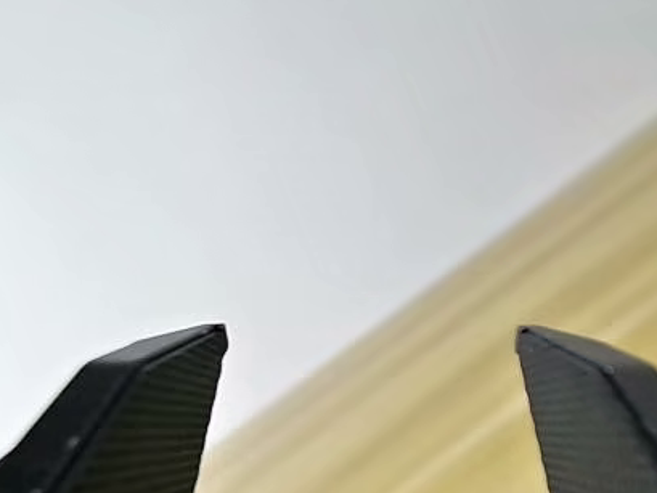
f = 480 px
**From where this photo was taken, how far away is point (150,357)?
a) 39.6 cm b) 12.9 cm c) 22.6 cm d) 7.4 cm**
d

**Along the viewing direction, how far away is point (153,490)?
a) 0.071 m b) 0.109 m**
a

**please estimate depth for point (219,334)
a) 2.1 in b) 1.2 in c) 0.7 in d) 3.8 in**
d

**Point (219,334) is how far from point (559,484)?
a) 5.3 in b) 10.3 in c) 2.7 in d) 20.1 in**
c

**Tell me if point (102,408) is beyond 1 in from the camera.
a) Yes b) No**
a

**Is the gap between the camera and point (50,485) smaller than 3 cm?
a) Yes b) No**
b

